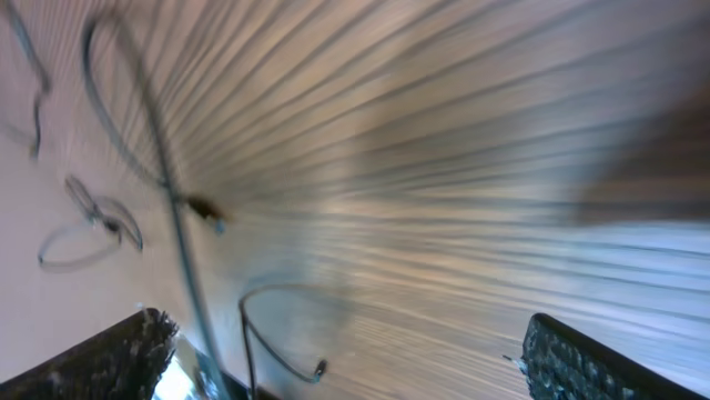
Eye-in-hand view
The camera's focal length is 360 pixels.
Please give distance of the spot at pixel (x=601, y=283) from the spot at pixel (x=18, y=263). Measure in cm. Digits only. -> 99.2
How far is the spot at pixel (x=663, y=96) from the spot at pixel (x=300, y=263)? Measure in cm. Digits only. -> 19.6
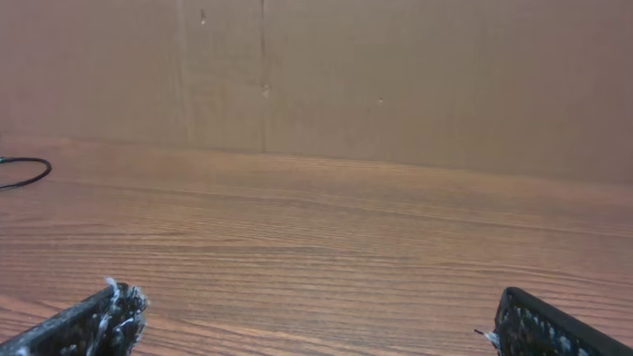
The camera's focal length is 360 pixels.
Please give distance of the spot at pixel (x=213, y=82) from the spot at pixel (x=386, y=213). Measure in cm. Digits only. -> 36.6
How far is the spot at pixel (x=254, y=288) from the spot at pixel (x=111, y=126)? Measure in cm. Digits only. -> 50.3
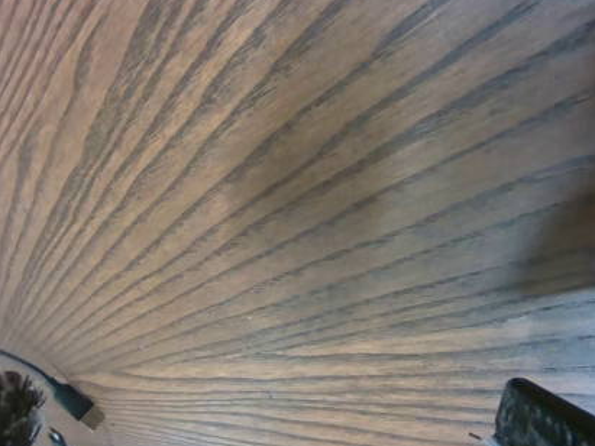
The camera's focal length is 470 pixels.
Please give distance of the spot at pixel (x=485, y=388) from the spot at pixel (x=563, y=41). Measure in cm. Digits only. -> 9.0
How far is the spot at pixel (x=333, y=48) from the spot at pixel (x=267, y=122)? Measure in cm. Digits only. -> 2.7
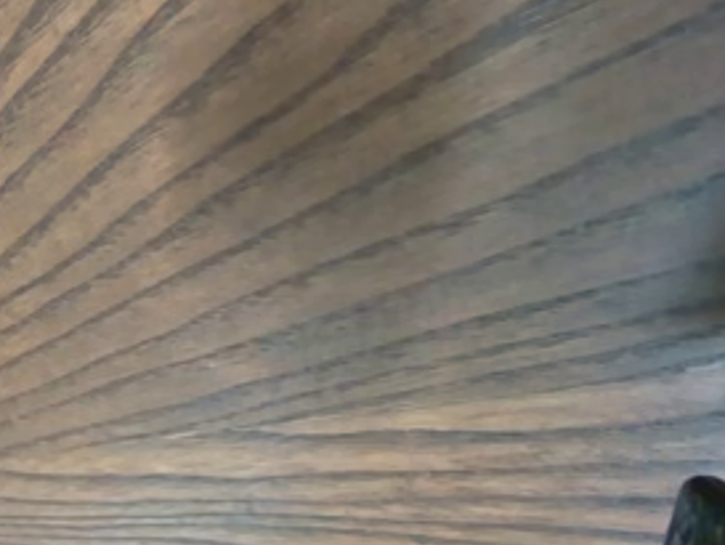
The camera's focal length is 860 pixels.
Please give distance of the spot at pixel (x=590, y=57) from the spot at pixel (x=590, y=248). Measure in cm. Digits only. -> 2.6
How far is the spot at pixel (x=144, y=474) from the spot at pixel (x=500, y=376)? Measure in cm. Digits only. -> 11.3
